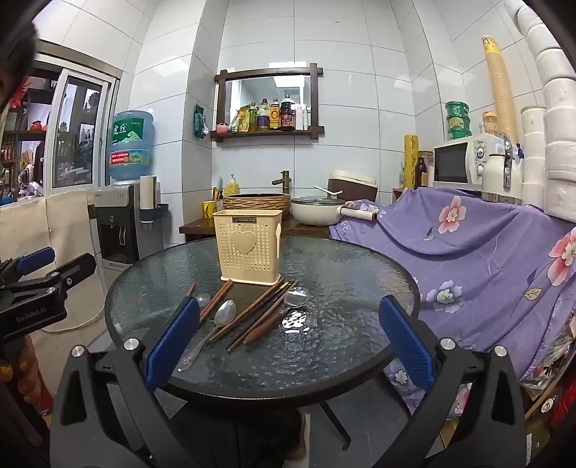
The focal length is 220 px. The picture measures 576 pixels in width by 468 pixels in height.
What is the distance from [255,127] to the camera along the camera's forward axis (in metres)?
1.332

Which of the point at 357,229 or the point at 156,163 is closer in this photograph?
the point at 357,229

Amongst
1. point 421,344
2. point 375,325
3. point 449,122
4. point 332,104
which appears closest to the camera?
point 421,344

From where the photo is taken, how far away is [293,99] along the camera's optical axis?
4.407 ft

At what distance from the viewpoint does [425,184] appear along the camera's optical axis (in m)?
1.063

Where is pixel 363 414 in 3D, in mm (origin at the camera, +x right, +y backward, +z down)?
(249, -518, 602)

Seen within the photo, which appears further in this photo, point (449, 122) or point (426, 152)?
point (426, 152)

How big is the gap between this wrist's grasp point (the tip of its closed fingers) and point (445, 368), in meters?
0.095

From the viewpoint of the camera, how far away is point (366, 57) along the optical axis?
1.194m

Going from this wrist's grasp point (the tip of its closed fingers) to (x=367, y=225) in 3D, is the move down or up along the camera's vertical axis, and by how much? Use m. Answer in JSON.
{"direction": "up", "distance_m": 0.068}

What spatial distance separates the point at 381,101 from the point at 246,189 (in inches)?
45.87

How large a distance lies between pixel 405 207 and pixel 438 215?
0.979 feet

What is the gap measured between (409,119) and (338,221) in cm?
101.5

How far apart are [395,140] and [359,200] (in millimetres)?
618

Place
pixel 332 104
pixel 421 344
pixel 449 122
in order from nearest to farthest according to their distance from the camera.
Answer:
1. pixel 421 344
2. pixel 449 122
3. pixel 332 104

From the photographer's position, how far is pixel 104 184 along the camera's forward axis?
3.255 feet

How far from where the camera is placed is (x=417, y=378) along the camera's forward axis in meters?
0.062

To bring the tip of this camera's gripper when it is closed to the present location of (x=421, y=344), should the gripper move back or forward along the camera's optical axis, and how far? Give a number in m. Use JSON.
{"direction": "back", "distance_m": 0.060}

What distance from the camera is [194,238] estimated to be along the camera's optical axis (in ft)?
3.717

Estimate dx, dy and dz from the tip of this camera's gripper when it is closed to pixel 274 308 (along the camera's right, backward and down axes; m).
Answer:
(-0.024, -0.251, 0.099)

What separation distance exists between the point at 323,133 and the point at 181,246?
1.139 m

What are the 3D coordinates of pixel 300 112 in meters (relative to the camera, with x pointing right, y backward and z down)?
(0.083, -1.283, -0.779)

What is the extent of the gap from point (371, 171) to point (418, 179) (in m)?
0.383

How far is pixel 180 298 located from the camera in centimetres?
39.8

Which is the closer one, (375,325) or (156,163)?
(375,325)

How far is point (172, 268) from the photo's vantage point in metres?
0.547

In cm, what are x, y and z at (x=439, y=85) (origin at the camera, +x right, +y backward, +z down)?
(91.0, -87.5, -88.5)
